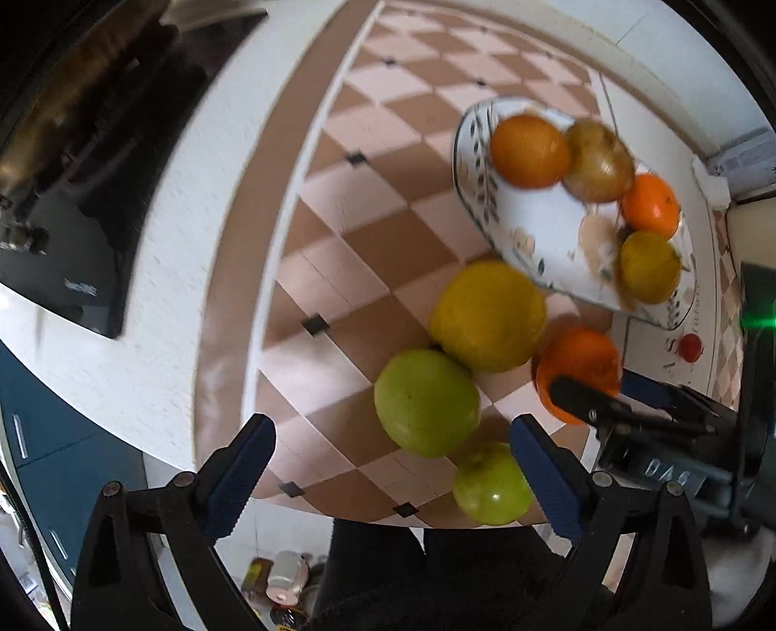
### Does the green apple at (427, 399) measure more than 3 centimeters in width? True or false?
True

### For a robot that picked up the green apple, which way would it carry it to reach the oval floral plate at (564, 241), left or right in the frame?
Right

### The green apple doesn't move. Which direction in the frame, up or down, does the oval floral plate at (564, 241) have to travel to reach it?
Down

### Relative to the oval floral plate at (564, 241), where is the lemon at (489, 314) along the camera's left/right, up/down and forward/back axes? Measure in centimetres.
Left by 8.3 centimeters / down by 5.8 centimeters / back by 5.2 centimeters

